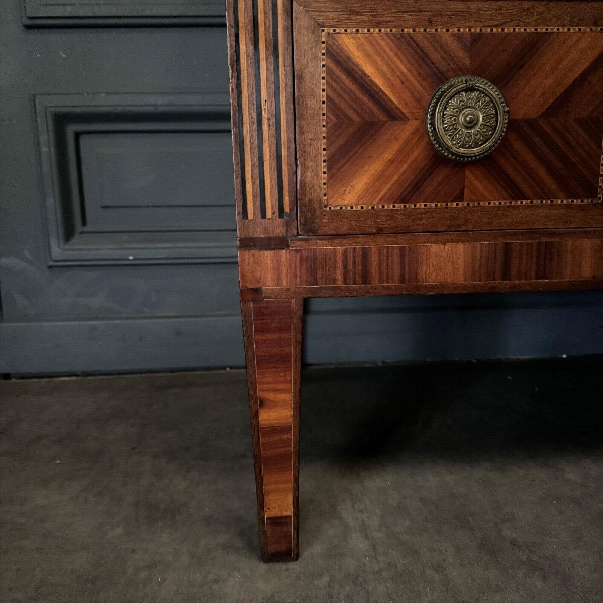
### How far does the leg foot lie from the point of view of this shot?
61.9 centimetres

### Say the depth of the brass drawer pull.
58.1 centimetres

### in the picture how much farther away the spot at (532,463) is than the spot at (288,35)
20.1 centimetres

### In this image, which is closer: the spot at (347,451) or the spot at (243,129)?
the spot at (243,129)

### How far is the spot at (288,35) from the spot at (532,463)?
44.2 centimetres

